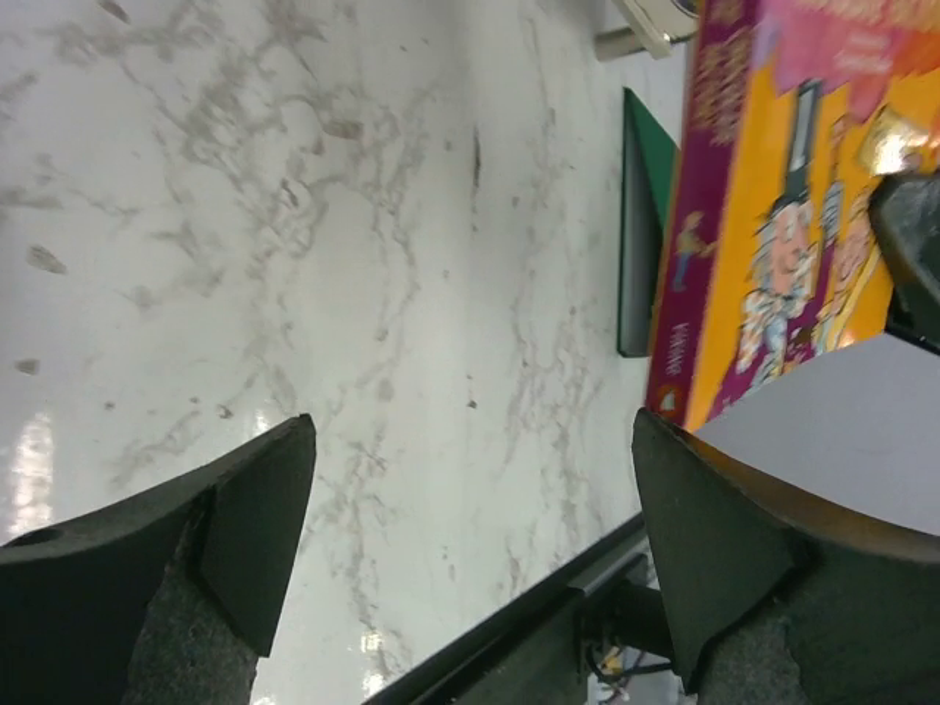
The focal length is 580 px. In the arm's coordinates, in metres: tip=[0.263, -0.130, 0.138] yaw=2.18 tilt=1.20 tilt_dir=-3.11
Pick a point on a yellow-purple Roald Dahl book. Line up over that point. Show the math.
Yellow-purple Roald Dahl book: pixel (814, 99)
Going straight down, the gripper lands at: (201, 405)
Error right in the image ≈ 0.039 m
Error up in the image ≈ 0.080 m
Image right, in the arm's axes = (cos(yaw), sin(yaw)) = (cos(2.18), sin(2.18)) = (-0.572, 0.820)
Image up, in the arm's axes = (-sin(yaw), cos(yaw)) = (-0.820, -0.572)
Move = error right · image right + error up · image up = 0.039 · (-0.572, 0.820) + 0.080 · (-0.820, -0.572) = (-0.088, -0.014) m
Goal = tip + move = (0.263, -0.130) + (-0.088, -0.014) = (0.175, -0.144) m
Length of the move = √((-0.088)² + (-0.014)²) = 0.089 m
Lined up before moving (within 0.02 m)? 0.089 ≥ 0.02, so no
